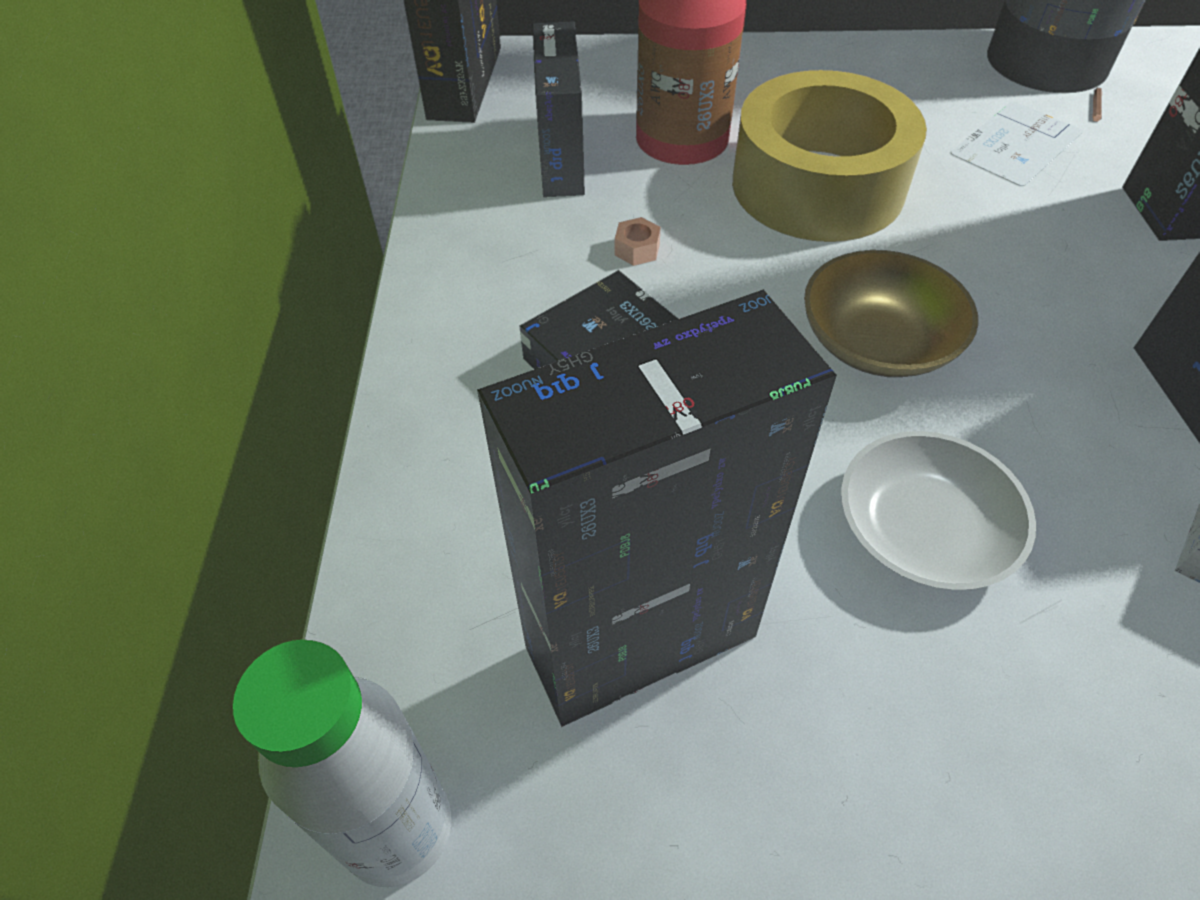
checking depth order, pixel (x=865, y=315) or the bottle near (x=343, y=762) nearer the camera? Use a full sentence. Comparing how far pixel (x=865, y=315) and the bottle near (x=343, y=762) are from the camera, the nearer is the bottle near (x=343, y=762).
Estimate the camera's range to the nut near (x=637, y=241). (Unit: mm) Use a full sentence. Relative to the camera, the nut near (x=637, y=241) sits at a depth of 515 mm.
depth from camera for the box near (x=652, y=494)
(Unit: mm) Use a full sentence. From the viewpoint of this photo, the box near (x=652, y=494) is 246 mm away.
